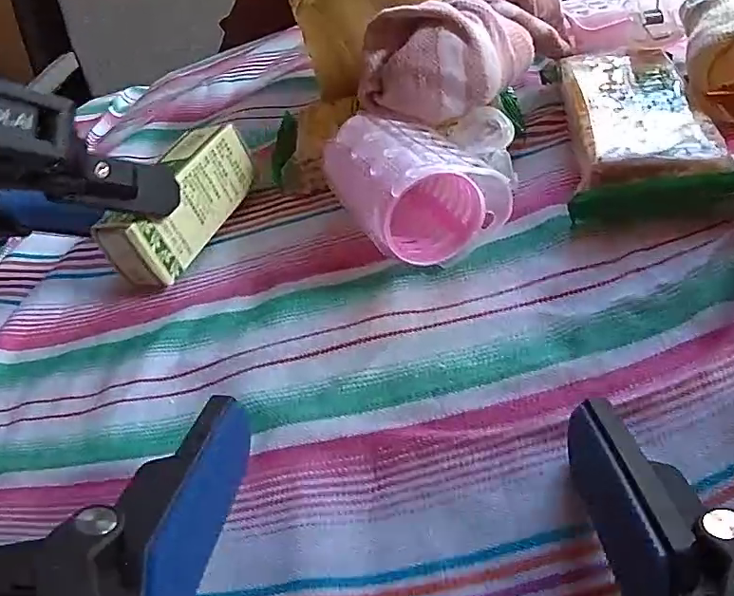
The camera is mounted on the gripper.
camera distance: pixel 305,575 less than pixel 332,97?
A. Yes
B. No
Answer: A. Yes
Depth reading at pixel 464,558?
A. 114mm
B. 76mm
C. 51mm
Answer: A. 114mm
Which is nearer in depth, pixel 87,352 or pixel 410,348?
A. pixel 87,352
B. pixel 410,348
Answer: B. pixel 410,348
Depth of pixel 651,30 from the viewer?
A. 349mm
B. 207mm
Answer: B. 207mm
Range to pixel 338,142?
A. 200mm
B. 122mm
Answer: A. 200mm
